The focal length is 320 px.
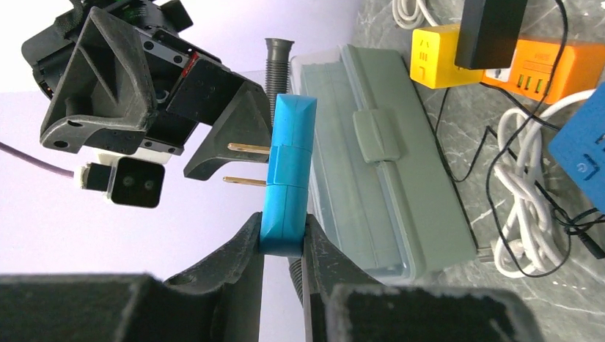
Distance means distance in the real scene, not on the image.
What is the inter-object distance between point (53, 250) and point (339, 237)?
26.48 inches

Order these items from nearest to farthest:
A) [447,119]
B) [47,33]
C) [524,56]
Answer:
[47,33] → [524,56] → [447,119]

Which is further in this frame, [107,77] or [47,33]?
[47,33]

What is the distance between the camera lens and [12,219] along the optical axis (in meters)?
0.713

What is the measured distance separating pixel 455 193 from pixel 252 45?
691 mm

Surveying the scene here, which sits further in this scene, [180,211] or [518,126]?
[180,211]

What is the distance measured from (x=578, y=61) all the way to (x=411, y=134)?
0.844ft

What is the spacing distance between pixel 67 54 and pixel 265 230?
0.876 ft

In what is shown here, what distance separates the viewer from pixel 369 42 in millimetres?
755

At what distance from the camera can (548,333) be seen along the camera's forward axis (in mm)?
346

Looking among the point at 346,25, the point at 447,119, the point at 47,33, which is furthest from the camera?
the point at 346,25

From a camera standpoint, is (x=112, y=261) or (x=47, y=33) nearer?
(x=47, y=33)

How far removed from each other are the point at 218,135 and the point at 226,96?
31 millimetres

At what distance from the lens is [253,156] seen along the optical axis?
0.209 m

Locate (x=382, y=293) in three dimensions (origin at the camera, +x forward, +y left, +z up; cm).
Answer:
(3.3, -0.8, -1.3)

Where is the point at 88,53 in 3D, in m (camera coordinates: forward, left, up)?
(0.176, 0.120, 0.066)

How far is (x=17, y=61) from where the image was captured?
2.514ft

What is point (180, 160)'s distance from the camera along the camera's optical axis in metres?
0.784

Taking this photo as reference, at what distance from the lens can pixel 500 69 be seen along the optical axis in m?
0.331

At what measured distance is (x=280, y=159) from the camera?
0.120 metres

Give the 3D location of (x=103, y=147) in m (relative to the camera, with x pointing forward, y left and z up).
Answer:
(0.232, 0.148, 0.017)

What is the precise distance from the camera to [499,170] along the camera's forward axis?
0.307 m

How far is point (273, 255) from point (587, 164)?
215 mm
